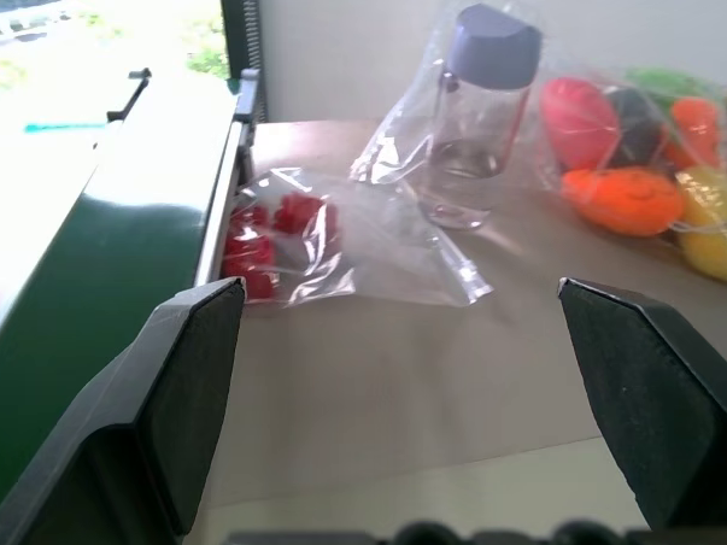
So which is further, the dark-green conveyor belt near 77,271 or the point at 287,236?
Answer:
Probably the point at 287,236.
0.2m: is the point at 221,384 farther than that from the camera? Yes or no?
Answer:
No.
dist the dark-green conveyor belt near 77,271 to the point at 258,195? I need it in m.
Answer:
~0.147m
What is the true 3D distance from the point at 245,140 to the point at 25,296? I need it in m.
Answer:
Straight line: 0.185m.
Which is nearest the camera out of the point at 25,296 and the point at 258,195?
Answer:
I'd say the point at 25,296.
Along the viewing direction, how far away is the point at 664,248? I need it in m.
Answer:
The depth is 0.388m.
Find the distance between the point at 245,140 and the camera. I need it in m.
Answer:
It's 0.349m away.
